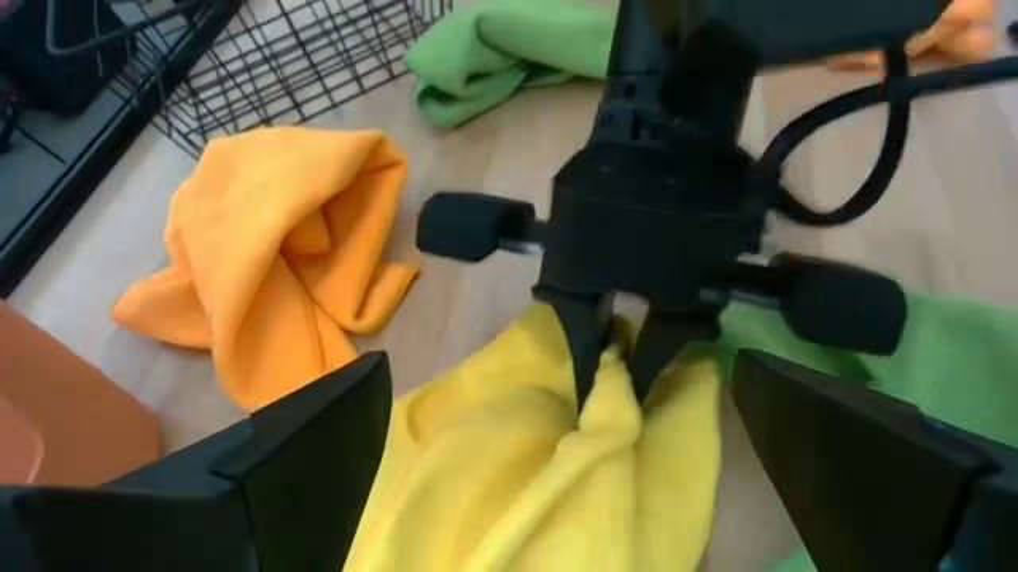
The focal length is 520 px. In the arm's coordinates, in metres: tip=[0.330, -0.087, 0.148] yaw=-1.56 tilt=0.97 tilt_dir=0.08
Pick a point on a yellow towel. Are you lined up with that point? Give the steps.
Yellow towel: pixel (476, 461)
Going straight down, the gripper lands at: (573, 508)
Error right in the picture ≈ -0.040 m
Error up in the picture ≈ 0.020 m
Picture right, in the arm's axes = (cos(yaw), sin(yaw)) = (cos(-1.56), sin(-1.56)) = (0.011, -1.000)
Picture up, in the arm's axes = (-sin(yaw), cos(yaw)) = (1.000, 0.011)
Move = error right * picture right + error up * picture up = -0.040 * (0.011, -1.000) + 0.020 * (1.000, 0.011) = (0.020, 0.040) m
Target = tip + move = (0.330, -0.087) + (0.020, 0.040) = (0.350, -0.047) m
Distance to move = sqrt(0.020^2 + 0.040^2) = 0.045 m
Lined up (within 0.02 m)? 0.045 >= 0.02, so no
